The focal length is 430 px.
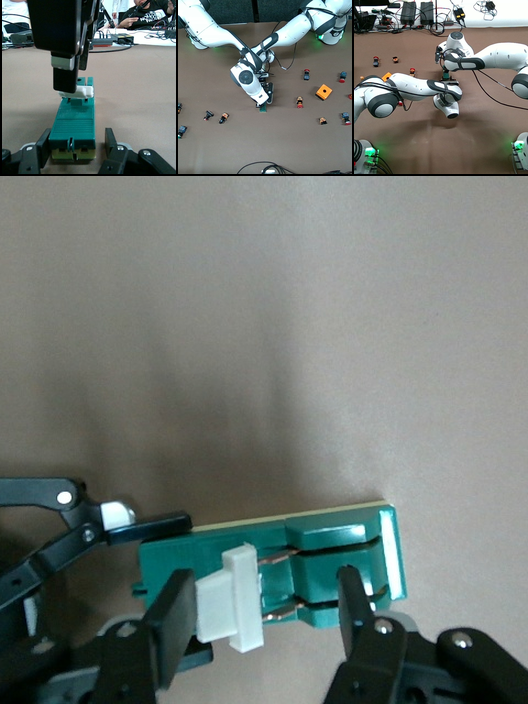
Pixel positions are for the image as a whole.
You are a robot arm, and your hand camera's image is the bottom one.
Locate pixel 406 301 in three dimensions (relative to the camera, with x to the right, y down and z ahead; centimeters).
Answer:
(7.4, -7.2, 21.7)

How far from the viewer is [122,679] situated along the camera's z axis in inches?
3.55

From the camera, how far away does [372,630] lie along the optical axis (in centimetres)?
11.2

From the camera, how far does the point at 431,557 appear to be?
0.699 feet

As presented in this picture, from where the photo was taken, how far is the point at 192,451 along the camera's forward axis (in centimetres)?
22.0

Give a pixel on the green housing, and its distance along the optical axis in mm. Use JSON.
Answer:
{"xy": [324, 568], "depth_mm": 172}

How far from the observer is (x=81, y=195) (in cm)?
22.8

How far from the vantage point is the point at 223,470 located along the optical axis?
21.9cm

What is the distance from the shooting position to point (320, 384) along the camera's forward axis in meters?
0.218

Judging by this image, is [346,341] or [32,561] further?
[346,341]

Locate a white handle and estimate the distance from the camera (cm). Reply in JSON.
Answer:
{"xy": [230, 600], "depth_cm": 16.0}

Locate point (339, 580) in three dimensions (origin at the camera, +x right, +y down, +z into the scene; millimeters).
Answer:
(28, 51, 154)

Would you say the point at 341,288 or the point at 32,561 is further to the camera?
the point at 341,288

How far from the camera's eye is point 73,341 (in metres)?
0.225

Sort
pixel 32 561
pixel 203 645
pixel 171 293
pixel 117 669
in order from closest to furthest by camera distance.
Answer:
pixel 117 669, pixel 32 561, pixel 203 645, pixel 171 293

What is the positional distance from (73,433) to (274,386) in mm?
105

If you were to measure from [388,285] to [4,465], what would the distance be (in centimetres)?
21.9

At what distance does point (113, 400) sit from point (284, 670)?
6.42 inches

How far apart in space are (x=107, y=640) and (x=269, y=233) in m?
0.199
